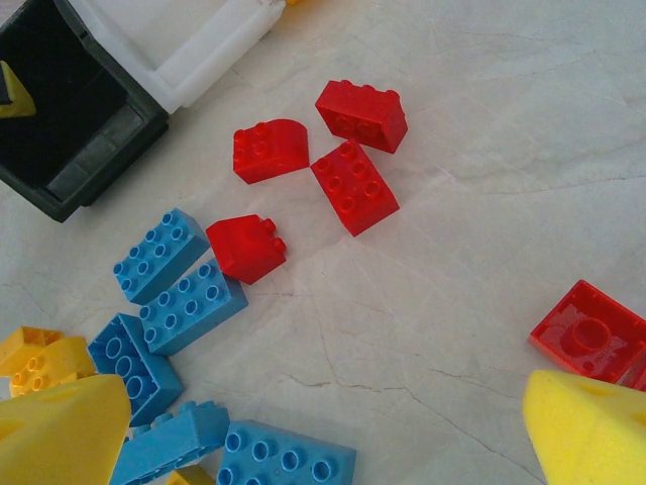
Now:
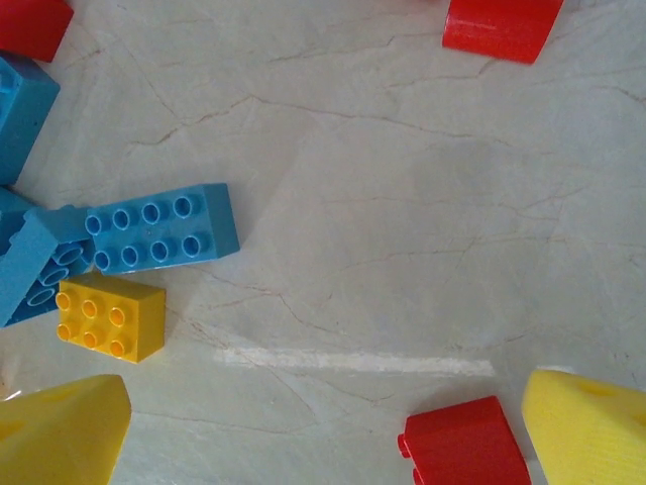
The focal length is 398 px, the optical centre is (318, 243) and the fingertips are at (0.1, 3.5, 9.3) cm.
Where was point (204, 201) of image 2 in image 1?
[339, 472]
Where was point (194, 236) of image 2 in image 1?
out of view
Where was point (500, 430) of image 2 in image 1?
out of view
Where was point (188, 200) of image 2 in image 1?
[327, 466]
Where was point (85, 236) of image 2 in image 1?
[216, 442]
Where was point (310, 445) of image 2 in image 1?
out of view
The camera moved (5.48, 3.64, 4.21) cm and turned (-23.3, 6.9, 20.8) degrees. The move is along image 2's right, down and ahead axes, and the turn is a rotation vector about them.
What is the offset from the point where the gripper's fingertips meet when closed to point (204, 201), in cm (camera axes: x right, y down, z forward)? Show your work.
In image 1: (339, 472)
Lens distortion: small
With the camera's turn undone = (339, 472) rotated by (23.3, -6.9, -20.8) degrees = (334, 280)
Disparity in x = 334 − 204 = 130 px
Pixels from centre = 334 − 318 = 16 px
Depth = (focal length × move right − pixels from centre × move ahead) / disparity = (398 × 5.48 − 16 × 4.21) / 130 = (2181.04 − 67.36) / 130 = 2113.68 / 130 = 16.3 cm
Right of the camera = (x − centre x) × depth / focal length = (204 − 318) × 16.3 / 398 = -4.7 cm
Down from the camera = (y − centre y) × depth / focal length = (201 − 243) × 16.3 / 398 = -1.7 cm
Offset = (right, down, depth) − fingertips = (-4.7, -1.7, 16.3) − (0.1, 3.5, 9.3) = (-4.8, -5.2, 7.0) cm
Would closing now pinch that exact spot? no
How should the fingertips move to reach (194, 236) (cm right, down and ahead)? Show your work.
In image 1: out of view, so can't triangulate
Depth ≈ 15.8 cm
Right of the camera = (x − centre x) × depth / focal length = (194 − 318) × 15.8 / 398 = -4.9 cm
Down from the camera = (y − centre y) × depth / focal length = (236 − 243) × 15.8 / 398 = -0.3 cm
Offset = (right, down, depth) − fingertips = (-4.9, -0.3, 15.8) − (0.1, 3.5, 9.3) = (-5.0, -3.8, 6.5) cm
Would closing now pinch that exact spot? no
